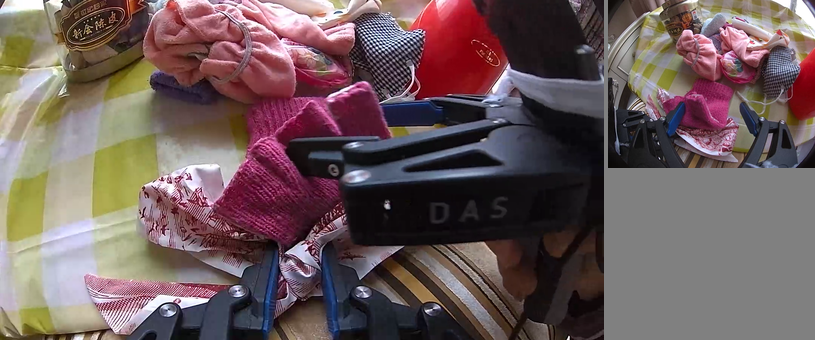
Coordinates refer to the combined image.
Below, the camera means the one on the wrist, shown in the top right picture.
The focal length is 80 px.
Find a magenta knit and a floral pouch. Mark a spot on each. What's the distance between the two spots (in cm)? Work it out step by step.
Magenta knit: pixel (711, 103), depth ≈ 12.2 cm
Floral pouch: pixel (734, 67), depth ≈ 12.6 cm
Gap in the image plane ≈ 6.9 cm
Depth gap = 12.6 - 12.2 = 0.4 cm
Total distance = √(gap in the image plane² + depth gap²) = √(6.9² + 0.4²) = 6.9 cm
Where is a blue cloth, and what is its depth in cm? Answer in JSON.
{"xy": [712, 24], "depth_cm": 18.4}
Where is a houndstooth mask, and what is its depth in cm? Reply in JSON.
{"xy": [778, 72], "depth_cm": 8.5}
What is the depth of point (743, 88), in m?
0.148
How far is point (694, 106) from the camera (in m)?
0.095
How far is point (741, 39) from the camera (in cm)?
15.3
